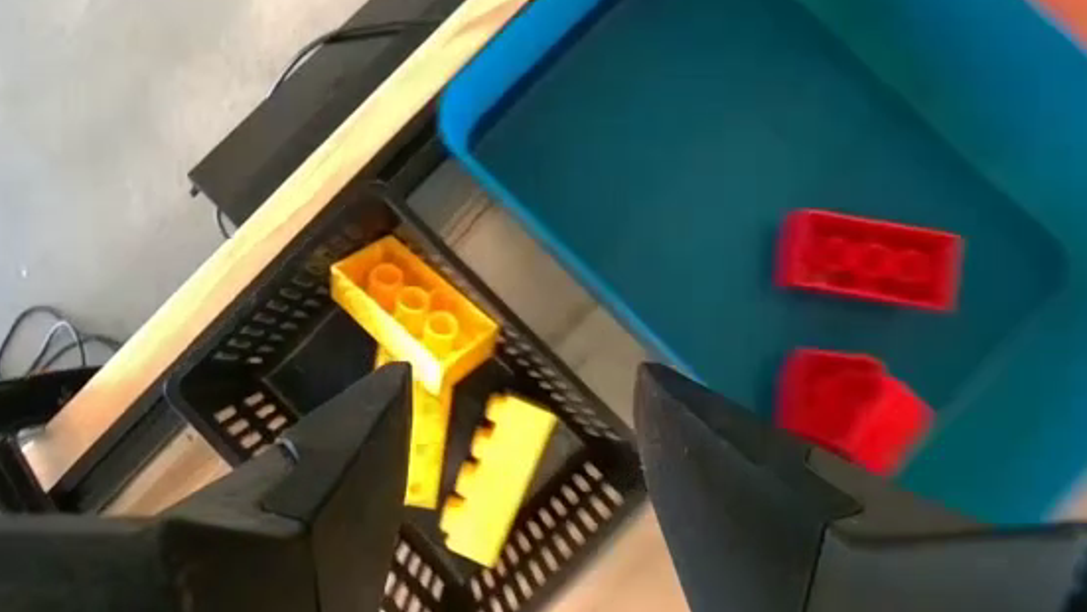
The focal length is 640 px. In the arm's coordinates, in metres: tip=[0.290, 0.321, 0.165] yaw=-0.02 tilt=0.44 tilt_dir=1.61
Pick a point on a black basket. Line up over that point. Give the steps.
Black basket: at (285, 350)
Going straight down, the gripper lands at: (511, 366)
Error right in the image ≈ -0.099 m
Error up in the image ≈ 0.007 m
Image right, in the arm's axes = (cos(yaw), sin(yaw)) = (cos(-0.02), sin(-0.02)) = (1.000, -0.020)
Image up, in the arm's axes = (-sin(yaw), cos(yaw)) = (0.020, 1.000)
Move = error right * image right + error up * image up = -0.099 * (1.000, -0.020) + 0.007 * (0.020, 1.000) = (-0.099, 0.009) m
New position = tip + move = (0.290, 0.321) + (-0.099, 0.009) = (0.191, 0.330) m
Distance to move = sqrt((-0.099)^2 + 0.009^2) = 0.099 m
Lined up already (within 0.02 m)? 0.099 >= 0.02, so no
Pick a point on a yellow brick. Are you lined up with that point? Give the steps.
Yellow brick: at (507, 445)
Going straight down, the gripper lands at: (511, 366)
Error right in the image ≈ -0.002 m
Error up in the image ≈ -0.030 m
Image right, in the arm's axes = (cos(yaw), sin(yaw)) = (cos(-0.02), sin(-0.02)) = (1.000, -0.020)
Image up, in the arm's axes = (-sin(yaw), cos(yaw)) = (0.020, 1.000)
Move = error right * image right + error up * image up = -0.002 * (1.000, -0.020) + (-0.030) * (0.020, 1.000) = (-0.003, -0.030) m
New position = tip + move = (0.290, 0.321) + (-0.003, -0.030) = (0.287, 0.291) m
Distance to move = sqrt((-0.003)^2 + (-0.030)^2) = 0.030 m
Lined up (within 0.02 m)? 0.030 >= 0.02, so no
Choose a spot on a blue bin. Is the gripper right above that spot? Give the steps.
Blue bin: at (750, 72)
Going straight down, the gripper lands at: (511, 366)
Error right in the image ≈ 0.111 m
Error up in the image ≈ 0.134 m
Image right, in the arm's axes = (cos(yaw), sin(yaw)) = (cos(-0.02), sin(-0.02)) = (1.000, -0.020)
Image up, in the arm's axes = (-sin(yaw), cos(yaw)) = (0.020, 1.000)
Move = error right * image right + error up * image up = 0.111 * (1.000, -0.020) + 0.134 * (0.020, 1.000) = (0.114, 0.132) m
New position = tip + move = (0.290, 0.321) + (0.114, 0.132) = (0.404, 0.453) m
Distance to move = sqrt(0.114^2 + 0.132^2) = 0.174 m
Lined up (within 0.02 m)? 0.174 >= 0.02, so no
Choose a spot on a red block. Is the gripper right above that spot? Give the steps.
Red block: at (855, 257)
Going straight down, the gripper lands at: (511, 366)
Error right in the image ≈ 0.145 m
Error up in the image ≈ 0.046 m
Image right, in the arm's axes = (cos(yaw), sin(yaw)) = (cos(-0.02), sin(-0.02)) = (1.000, -0.020)
Image up, in the arm's axes = (-sin(yaw), cos(yaw)) = (0.020, 1.000)
Move = error right * image right + error up * image up = 0.145 * (1.000, -0.020) + 0.046 * (0.020, 1.000) = (0.146, 0.043) m
New position = tip + move = (0.290, 0.321) + (0.146, 0.043) = (0.436, 0.364) m
Distance to move = sqrt(0.146^2 + 0.043^2) = 0.152 m
Lined up (within 0.02 m)? 0.152 >= 0.02, so no
